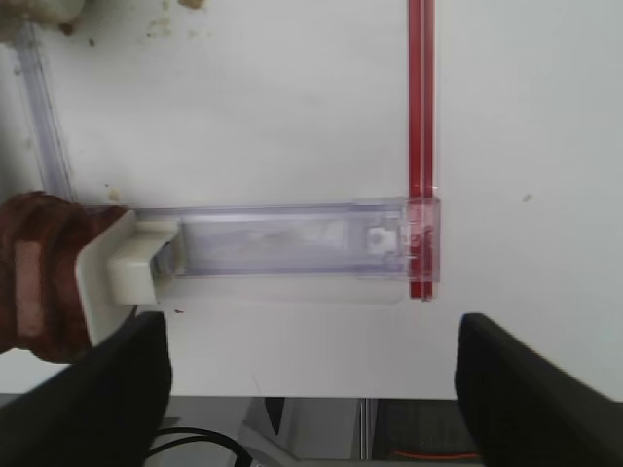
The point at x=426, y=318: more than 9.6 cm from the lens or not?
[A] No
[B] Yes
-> [B] Yes
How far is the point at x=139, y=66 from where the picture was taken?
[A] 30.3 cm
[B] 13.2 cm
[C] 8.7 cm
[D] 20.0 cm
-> [D] 20.0 cm
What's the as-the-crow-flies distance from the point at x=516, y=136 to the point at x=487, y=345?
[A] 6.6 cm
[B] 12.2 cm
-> [B] 12.2 cm
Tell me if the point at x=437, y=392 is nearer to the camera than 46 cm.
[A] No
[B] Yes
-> [B] Yes
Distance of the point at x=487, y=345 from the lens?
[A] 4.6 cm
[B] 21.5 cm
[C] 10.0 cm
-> [C] 10.0 cm
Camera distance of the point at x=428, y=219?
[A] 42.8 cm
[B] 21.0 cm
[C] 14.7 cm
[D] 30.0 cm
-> [B] 21.0 cm
